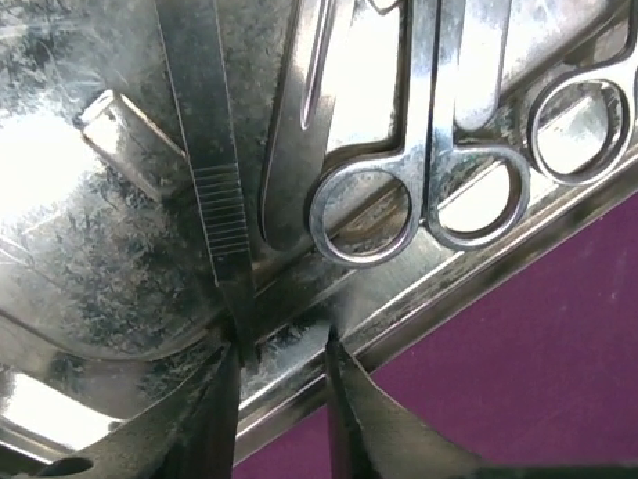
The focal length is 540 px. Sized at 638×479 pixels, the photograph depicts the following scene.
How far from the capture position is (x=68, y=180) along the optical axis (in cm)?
11.1

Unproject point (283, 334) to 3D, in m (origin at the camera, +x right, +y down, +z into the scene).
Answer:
(-0.010, 0.026, 0.145)

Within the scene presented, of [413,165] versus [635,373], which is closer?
[413,165]

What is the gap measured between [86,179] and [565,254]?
12.5 centimetres

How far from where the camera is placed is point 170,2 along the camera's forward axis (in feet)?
0.322

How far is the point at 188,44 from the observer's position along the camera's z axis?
102 millimetres

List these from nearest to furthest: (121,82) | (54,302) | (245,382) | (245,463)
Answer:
(121,82) < (54,302) < (245,382) < (245,463)

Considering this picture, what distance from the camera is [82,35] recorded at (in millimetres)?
98

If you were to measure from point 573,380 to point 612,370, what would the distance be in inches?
0.55

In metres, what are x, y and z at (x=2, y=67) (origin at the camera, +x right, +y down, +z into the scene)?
(-0.058, -0.031, 0.098)

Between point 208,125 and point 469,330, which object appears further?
point 469,330

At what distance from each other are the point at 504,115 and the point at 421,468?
0.083 m

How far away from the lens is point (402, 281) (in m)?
0.144

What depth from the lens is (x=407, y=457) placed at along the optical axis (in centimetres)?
7.1

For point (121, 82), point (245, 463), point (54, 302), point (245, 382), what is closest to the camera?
point (121, 82)

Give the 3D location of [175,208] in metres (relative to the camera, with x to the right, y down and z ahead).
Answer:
(-0.032, -0.007, 0.119)

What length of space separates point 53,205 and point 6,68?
0.028 m

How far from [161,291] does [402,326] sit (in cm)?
6.7

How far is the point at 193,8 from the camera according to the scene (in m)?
0.099

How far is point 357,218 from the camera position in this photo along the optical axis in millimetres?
131

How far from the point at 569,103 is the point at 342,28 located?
5.5cm

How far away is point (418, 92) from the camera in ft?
0.373
